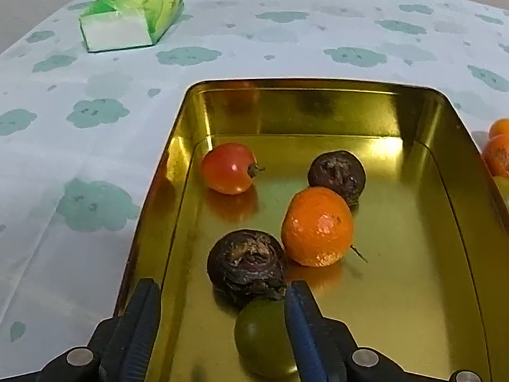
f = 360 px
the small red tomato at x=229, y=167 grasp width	0.03 m
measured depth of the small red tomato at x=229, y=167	0.21 m
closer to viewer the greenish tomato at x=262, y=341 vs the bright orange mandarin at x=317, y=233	the greenish tomato
